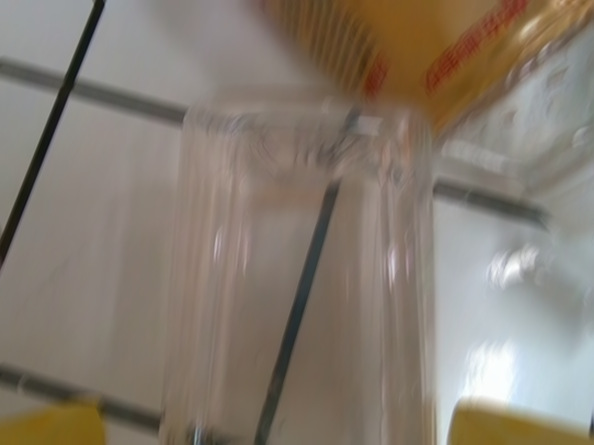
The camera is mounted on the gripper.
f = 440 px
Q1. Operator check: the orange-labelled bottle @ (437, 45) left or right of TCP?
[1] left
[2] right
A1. [2] right

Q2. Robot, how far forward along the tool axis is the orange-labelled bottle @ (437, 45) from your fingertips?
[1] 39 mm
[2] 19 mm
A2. [1] 39 mm

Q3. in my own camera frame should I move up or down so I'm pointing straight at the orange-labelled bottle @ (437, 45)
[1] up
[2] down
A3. [1] up

